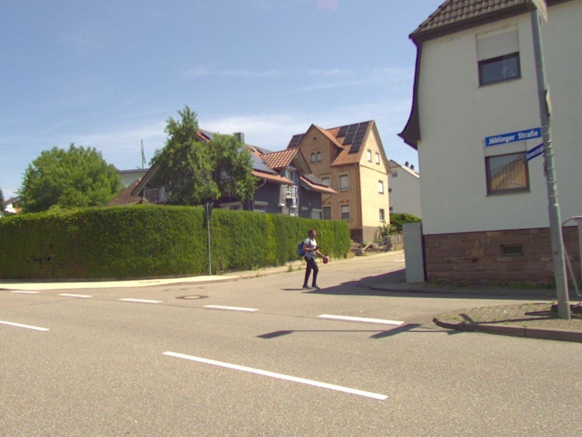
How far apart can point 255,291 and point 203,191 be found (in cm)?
981

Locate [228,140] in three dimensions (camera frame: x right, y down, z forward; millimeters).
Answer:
(-3303, -4008, 24834)

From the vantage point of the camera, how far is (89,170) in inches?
2542

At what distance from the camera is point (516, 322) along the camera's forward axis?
7440mm

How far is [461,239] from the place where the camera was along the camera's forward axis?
13.6 metres

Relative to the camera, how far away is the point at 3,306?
35.6 feet

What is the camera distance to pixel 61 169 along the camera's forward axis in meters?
61.5

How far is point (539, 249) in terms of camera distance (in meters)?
12.8

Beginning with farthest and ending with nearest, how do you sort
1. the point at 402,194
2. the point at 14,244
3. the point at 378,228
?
the point at 402,194
the point at 378,228
the point at 14,244

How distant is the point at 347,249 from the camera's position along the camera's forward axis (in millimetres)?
36421

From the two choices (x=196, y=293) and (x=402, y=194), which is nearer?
(x=196, y=293)

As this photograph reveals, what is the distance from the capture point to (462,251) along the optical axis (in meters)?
13.6

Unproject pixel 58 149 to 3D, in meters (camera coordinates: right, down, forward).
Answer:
(-34.14, -9.95, 66.13)

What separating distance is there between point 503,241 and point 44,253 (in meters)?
15.9

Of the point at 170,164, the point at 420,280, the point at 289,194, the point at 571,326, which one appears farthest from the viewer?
the point at 289,194

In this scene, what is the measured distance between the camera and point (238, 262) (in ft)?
75.5

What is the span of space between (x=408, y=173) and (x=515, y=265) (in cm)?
6165

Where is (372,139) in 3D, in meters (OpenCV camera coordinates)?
(8.88, -8.57, 54.84)

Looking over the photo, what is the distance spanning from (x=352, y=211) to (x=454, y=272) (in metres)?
36.9

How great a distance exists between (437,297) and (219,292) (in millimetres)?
5866

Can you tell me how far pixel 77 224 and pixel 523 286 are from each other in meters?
15.0

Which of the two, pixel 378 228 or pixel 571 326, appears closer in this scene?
pixel 571 326

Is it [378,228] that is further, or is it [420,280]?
[378,228]
